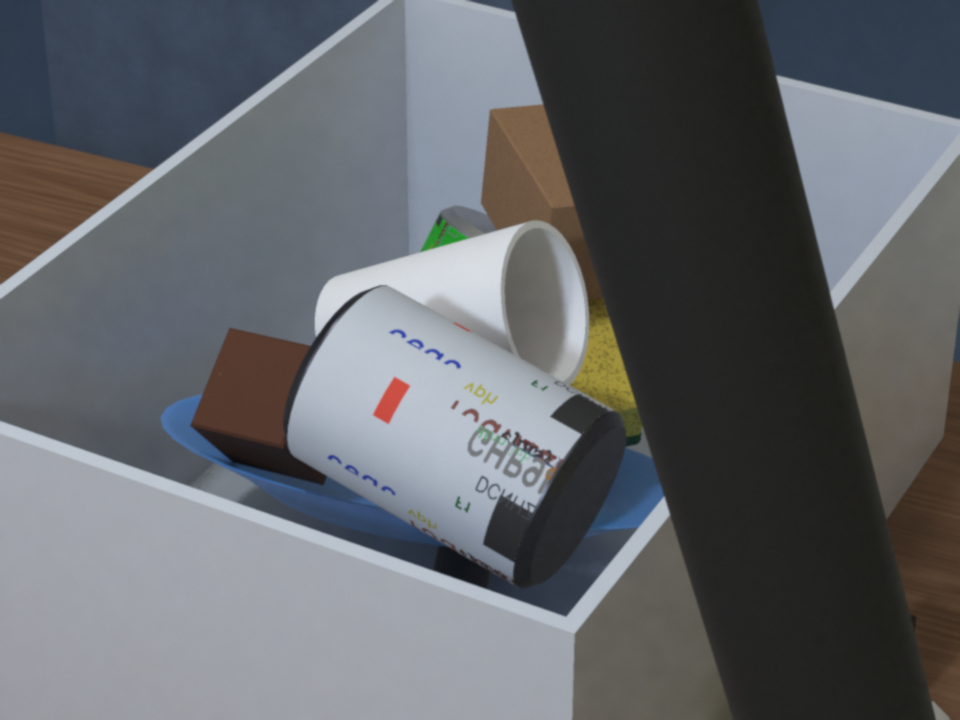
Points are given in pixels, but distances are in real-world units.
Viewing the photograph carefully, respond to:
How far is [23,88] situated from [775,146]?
2.735 meters

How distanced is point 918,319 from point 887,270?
0.073 m

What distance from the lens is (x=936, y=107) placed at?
3189 millimetres

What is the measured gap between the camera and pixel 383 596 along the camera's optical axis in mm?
874

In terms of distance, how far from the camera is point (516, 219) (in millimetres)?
1114

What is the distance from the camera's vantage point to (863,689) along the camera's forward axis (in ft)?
2.202

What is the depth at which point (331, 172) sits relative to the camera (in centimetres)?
122.5

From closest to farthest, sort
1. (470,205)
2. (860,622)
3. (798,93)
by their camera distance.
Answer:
(860,622)
(798,93)
(470,205)

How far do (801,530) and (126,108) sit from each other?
213.7 centimetres

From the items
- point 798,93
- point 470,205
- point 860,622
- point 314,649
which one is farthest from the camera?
point 470,205

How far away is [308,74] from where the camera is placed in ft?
3.870

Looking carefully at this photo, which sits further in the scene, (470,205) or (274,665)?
(470,205)

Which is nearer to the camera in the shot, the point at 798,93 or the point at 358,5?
the point at 798,93

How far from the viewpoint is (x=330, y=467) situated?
3.085 ft

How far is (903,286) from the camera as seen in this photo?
3.559 feet

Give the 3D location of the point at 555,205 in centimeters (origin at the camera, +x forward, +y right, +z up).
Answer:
(106.8, 3.2, 6.5)

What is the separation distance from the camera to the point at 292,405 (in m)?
0.932

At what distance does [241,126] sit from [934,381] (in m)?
0.341

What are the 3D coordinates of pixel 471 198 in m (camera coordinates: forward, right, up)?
(1.286, -0.004, 0.082)

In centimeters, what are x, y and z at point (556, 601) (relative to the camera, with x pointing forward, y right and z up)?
(111.4, 3.4, -10.6)

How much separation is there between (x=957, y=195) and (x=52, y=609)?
43.9 cm

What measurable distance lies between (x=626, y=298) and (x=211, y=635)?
368 millimetres

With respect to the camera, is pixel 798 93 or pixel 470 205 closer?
pixel 798 93
